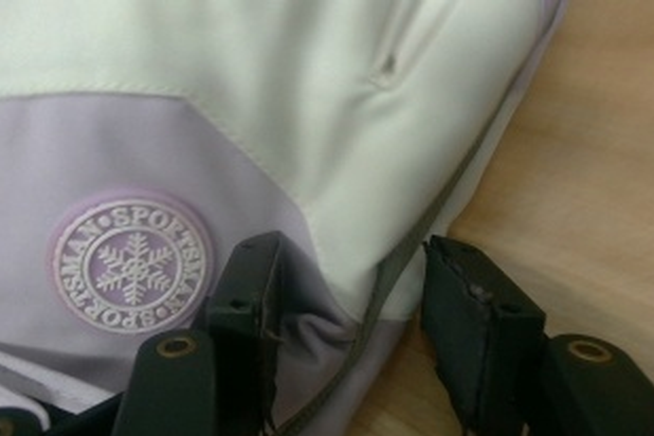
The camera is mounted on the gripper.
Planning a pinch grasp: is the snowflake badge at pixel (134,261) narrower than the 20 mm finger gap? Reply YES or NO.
NO

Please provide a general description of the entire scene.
A white and lavender item, possibly a garment or bag, lies on a light brown, wood-like surface. It bears a round emblem with a snowflake and the word "SPORTSMAN". Two black gripper fingers extend into view from the bottom of the photo, with part of the item between them.

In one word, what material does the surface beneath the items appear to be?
Wood

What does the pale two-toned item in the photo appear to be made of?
Smooth fabric

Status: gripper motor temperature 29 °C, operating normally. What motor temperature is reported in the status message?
29 °C

